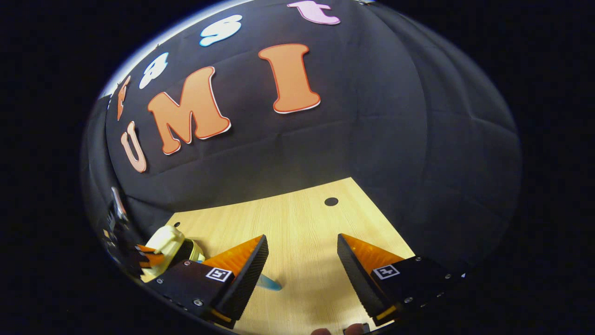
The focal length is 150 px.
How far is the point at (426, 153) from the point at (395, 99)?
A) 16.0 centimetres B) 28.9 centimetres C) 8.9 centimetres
B) 28.9 centimetres
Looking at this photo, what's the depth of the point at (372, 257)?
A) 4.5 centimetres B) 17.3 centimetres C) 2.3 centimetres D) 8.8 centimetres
D) 8.8 centimetres
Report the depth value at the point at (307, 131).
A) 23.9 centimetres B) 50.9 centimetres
B) 50.9 centimetres
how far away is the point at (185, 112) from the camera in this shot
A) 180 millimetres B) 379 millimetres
B) 379 millimetres
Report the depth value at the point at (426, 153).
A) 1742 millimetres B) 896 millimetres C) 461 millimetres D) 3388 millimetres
C) 461 millimetres
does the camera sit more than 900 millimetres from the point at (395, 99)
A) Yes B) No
B) No
